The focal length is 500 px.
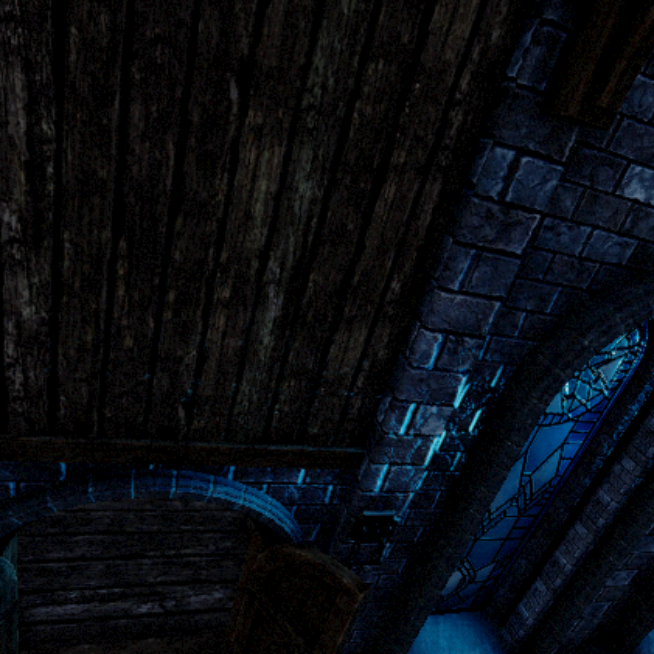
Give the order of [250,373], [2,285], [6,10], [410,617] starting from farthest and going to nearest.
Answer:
[410,617], [250,373], [2,285], [6,10]

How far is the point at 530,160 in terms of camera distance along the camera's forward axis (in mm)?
2445

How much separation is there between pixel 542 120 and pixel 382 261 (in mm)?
974

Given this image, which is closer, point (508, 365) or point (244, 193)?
point (244, 193)

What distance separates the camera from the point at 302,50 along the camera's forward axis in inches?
83.1

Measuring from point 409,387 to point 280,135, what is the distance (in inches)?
60.3

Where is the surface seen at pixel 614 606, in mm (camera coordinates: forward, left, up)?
(5173, -3104, -3024)

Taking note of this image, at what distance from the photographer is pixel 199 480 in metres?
2.97

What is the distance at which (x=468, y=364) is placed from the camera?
2.94 metres

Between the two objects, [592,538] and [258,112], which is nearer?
[258,112]

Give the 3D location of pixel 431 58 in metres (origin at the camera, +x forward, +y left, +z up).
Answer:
(2.25, -0.46, 1.17)

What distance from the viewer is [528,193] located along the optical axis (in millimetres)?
2524

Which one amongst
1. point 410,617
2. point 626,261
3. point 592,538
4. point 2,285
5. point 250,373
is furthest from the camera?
point 592,538

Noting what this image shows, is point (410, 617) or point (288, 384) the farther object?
point (410, 617)

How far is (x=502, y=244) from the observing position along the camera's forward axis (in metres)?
2.62

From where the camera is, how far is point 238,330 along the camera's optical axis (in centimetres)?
261

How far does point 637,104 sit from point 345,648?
4474mm

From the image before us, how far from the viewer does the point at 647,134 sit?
2.62 m

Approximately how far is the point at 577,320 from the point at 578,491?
2318 mm

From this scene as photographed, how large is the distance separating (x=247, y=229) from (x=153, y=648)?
4.41 metres

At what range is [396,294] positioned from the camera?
276 centimetres

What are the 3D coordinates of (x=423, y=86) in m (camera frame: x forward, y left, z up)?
(2.30, -0.43, 1.07)

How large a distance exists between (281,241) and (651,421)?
11.1ft
